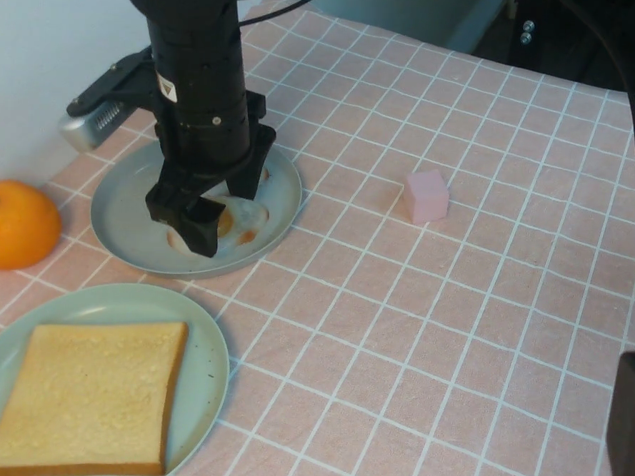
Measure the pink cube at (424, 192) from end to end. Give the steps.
Physical size ≈ 5.1 cm
Edge pixels: (418, 172), (433, 220)
Size in the image = √((433 − 418)² + (220 − 172)²) = 50 px
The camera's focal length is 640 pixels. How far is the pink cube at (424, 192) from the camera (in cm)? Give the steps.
Depth = focal length × physical size ÷ size in the image = 640 × 5.1 ÷ 50 = 65.3 cm
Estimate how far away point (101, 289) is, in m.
0.542
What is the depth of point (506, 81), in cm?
84.0
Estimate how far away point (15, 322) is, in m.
0.513
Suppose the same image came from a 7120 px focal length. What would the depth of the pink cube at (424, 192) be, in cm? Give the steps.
Depth = focal length × physical size ÷ size in the image = 7120 × 5.1 ÷ 50 = 726.2 cm
